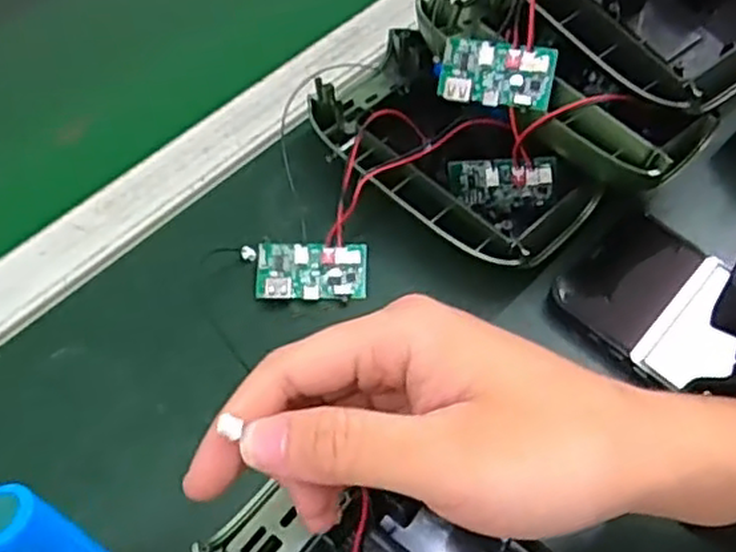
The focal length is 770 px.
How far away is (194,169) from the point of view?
448mm

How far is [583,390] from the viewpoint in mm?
230

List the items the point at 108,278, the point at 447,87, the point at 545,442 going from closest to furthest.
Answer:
the point at 545,442 → the point at 447,87 → the point at 108,278

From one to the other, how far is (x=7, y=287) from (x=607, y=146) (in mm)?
311

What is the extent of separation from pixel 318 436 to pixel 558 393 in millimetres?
71

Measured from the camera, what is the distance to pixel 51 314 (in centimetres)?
40.1

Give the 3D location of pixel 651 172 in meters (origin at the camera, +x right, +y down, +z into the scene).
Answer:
(0.132, -0.048, 0.348)

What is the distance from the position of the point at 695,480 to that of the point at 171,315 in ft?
0.870

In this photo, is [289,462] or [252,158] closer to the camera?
[289,462]

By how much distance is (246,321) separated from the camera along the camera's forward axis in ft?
1.296

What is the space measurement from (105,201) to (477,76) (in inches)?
8.48

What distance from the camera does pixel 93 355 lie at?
38.9 centimetres

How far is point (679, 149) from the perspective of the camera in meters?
0.392

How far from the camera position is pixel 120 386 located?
381 mm

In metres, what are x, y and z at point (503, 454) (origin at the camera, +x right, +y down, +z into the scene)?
(0.038, 0.049, 0.211)

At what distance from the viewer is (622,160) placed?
359 millimetres

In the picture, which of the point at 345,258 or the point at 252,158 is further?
the point at 252,158

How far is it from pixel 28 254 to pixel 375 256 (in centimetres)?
18.2

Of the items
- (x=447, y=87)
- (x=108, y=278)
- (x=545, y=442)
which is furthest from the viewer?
(x=108, y=278)

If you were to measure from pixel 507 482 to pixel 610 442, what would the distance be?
0.117 feet

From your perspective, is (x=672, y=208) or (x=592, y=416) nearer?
(x=592, y=416)

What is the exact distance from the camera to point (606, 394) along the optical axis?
23.2 centimetres

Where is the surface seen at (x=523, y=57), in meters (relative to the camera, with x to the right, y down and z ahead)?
(0.074, -0.103, 0.358)
